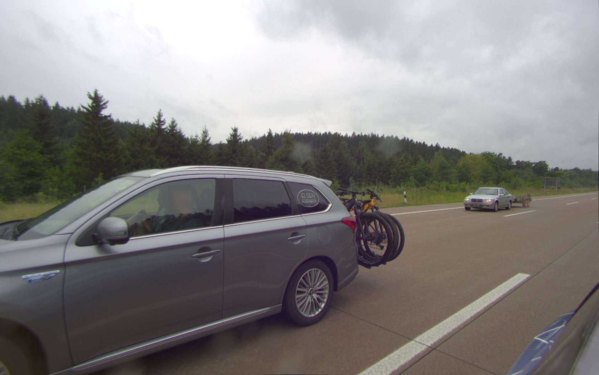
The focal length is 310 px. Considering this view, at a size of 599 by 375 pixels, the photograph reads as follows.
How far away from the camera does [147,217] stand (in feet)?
10.7

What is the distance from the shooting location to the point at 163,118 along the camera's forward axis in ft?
165

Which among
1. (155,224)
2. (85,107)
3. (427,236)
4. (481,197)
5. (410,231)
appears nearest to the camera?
(155,224)

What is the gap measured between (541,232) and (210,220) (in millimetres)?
10619

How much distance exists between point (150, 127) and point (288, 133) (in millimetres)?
21636

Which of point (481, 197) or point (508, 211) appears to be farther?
point (481, 197)

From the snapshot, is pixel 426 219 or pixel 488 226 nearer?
pixel 488 226

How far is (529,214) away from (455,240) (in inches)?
414

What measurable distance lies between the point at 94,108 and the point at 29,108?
7572mm

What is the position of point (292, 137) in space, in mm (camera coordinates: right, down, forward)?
(-526, -7298, 50512)

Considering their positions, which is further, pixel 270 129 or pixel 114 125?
pixel 270 129

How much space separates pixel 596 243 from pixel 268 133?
56909 millimetres

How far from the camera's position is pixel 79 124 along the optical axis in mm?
36377

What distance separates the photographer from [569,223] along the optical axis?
12.2 metres

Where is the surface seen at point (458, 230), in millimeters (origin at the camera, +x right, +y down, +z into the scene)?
(5287, 1465, 10074)

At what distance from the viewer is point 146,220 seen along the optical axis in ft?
10.0

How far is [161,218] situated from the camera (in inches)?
118

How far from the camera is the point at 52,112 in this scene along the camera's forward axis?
37.4 m

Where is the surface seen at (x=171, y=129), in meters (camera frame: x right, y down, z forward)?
(-21.20, -8.91, 53.06)

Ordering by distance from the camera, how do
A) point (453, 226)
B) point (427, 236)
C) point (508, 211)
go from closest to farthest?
1. point (427, 236)
2. point (453, 226)
3. point (508, 211)

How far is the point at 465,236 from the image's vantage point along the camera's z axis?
9.09 meters

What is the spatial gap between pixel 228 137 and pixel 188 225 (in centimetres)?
5787

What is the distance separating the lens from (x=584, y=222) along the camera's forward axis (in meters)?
12.6
